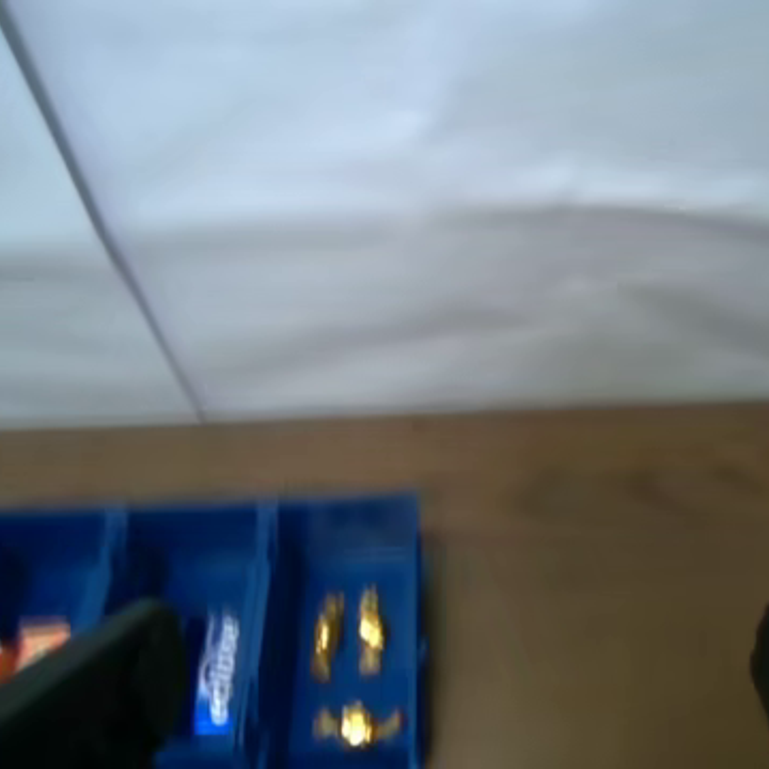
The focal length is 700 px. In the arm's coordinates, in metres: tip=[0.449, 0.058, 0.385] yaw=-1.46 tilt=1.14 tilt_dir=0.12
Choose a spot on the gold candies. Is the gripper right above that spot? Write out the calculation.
Gold candies: pixel (370, 633)
Spot straight below the gripper: below the image
Gap right in the image ~ -0.079 m
Gap up in the image ~ 0.117 m
Image right, in the arm's axes = (cos(yaw), sin(yaw)) = (cos(-1.46), sin(-1.46)) = (0.111, -0.994)
Image up, in the arm's axes = (-sin(yaw), cos(yaw)) = (0.994, 0.111)
Move = gap right * image right + gap up * image up = -0.079 * (0.111, -0.994) + 0.117 * (0.994, 0.111) = (0.108, 0.092) m
Goal = tip + move = (0.449, 0.058) + (0.108, 0.092) = (0.557, 0.150) m
Distance to move = sqrt(0.108**2 + 0.092**2) = 0.142 m
Lined up (within 0.02 m)? 0.142 >= 0.02, so no
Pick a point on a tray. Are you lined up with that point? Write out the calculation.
Tray: pixel (191, 532)
Spot straight below the gripper: below the image
Gap right in the image ~ -0.202 m
Gap up in the image ~ 0.168 m
Image right, in the arm's axes = (cos(yaw), sin(yaw)) = (cos(-1.46), sin(-1.46)) = (0.111, -0.994)
Image up, in the arm's axes = (-sin(yaw), cos(yaw)) = (0.994, 0.111)
Move = gap right * image right + gap up * image up = -0.202 * (0.111, -0.994) + 0.168 * (0.994, 0.111) = (0.145, 0.219) m
Goal = tip + move = (0.449, 0.058) + (0.145, 0.219) = (0.594, 0.277) m
Distance to move = sqrt(0.145**2 + 0.219**2) = 0.263 m
Lined up (within 0.02 m)? 0.263 >= 0.02, so no
